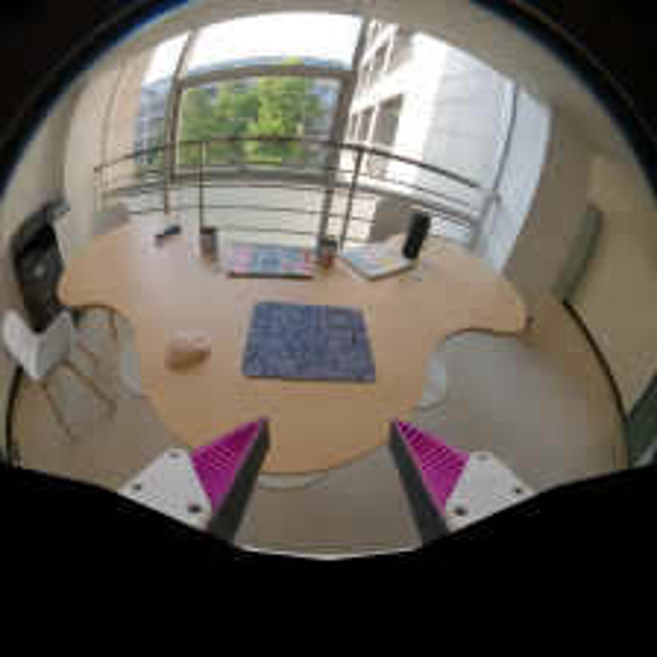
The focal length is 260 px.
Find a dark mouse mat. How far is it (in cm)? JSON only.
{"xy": [309, 341], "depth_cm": 62.0}
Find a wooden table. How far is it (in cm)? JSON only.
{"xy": [177, 412], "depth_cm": 42.4}
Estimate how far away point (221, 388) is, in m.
0.486
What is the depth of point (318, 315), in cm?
69.5
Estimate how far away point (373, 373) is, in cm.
57.6
